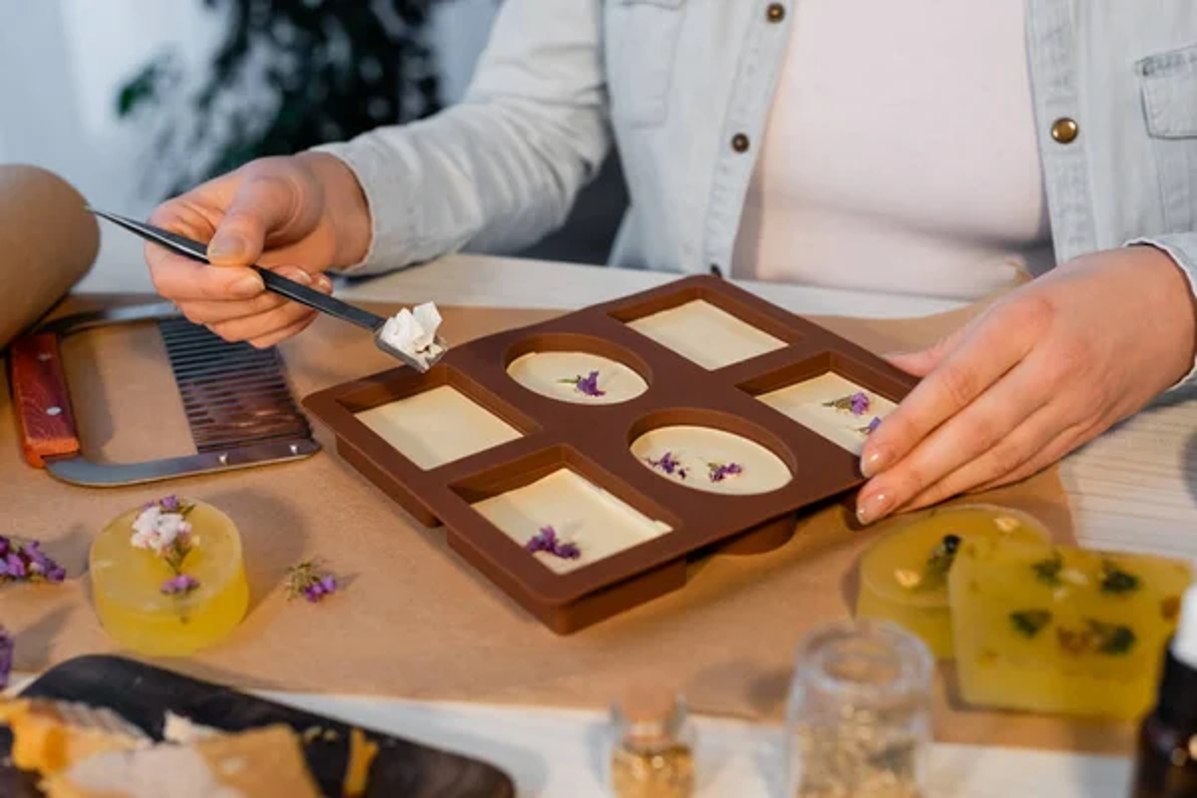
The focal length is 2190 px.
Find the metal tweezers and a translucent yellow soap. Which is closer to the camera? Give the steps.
Metal tweezers: pixel (284, 288), depth ~ 85.1 cm
Translucent yellow soap: pixel (1062, 627), depth ~ 68.7 cm
Depths: 68.7 < 85.1
Closer: translucent yellow soap
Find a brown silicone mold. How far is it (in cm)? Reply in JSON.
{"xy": [609, 445], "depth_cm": 78.8}
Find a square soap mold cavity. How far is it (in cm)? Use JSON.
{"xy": [567, 517], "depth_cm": 76.7}
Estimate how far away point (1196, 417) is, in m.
0.87
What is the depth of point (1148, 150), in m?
0.96
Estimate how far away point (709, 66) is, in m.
1.03
